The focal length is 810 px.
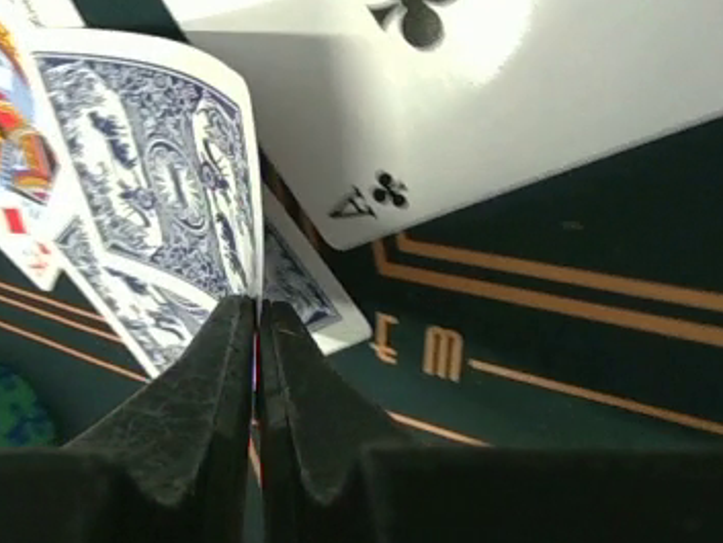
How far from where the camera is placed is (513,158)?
0.389 feet

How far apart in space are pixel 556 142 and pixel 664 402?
45 millimetres

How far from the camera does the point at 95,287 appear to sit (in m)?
0.20

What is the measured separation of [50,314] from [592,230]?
0.17m

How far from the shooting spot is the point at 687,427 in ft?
0.43

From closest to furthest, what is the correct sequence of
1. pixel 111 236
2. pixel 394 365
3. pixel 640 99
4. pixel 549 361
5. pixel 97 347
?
pixel 640 99 < pixel 549 361 < pixel 394 365 < pixel 111 236 < pixel 97 347

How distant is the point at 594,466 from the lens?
0.117 feet

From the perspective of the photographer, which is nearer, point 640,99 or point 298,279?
point 640,99

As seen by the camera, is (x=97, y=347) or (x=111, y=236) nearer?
(x=111, y=236)

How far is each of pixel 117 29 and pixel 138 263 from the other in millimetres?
57

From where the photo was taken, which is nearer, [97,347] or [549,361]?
[549,361]

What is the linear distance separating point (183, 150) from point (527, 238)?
6.5 cm

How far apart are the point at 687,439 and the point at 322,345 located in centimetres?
6.8

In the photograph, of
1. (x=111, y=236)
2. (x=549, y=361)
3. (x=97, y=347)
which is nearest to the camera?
(x=549, y=361)

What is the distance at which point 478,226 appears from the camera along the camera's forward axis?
0.424 ft

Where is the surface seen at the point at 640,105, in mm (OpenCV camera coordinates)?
(35, -21, 104)

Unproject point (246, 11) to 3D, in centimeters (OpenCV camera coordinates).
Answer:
(-1.9, -4.3, 12.8)

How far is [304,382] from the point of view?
10.2 centimetres

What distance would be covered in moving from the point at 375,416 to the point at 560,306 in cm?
4.8

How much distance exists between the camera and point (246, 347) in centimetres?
12.2

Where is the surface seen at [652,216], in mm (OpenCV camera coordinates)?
(39, -8, 112)

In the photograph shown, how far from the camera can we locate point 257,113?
14.1 centimetres

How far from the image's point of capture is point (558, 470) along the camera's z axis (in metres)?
0.04
